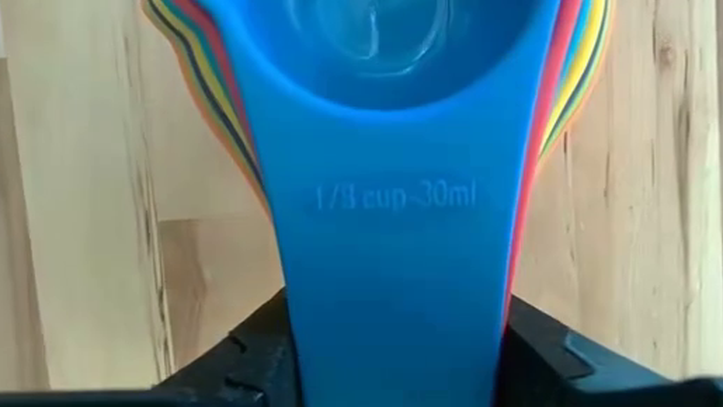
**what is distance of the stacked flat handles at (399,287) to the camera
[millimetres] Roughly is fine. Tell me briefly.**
Close to 72 mm.

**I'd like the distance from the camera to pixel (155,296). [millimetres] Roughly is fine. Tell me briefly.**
Depth: 149 mm.

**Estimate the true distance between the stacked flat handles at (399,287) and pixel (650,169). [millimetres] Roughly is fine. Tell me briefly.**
Approximately 113 mm.

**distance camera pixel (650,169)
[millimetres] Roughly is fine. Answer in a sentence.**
Pixel (650,169) sits about 144 mm away.

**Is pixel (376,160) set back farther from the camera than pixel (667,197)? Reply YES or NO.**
NO

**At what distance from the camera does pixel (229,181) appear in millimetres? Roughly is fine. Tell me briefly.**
Depth: 146 mm.

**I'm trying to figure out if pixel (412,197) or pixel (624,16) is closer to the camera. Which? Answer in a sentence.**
Pixel (412,197) is closer.

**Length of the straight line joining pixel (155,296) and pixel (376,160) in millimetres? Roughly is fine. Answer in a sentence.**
It's about 114 mm.

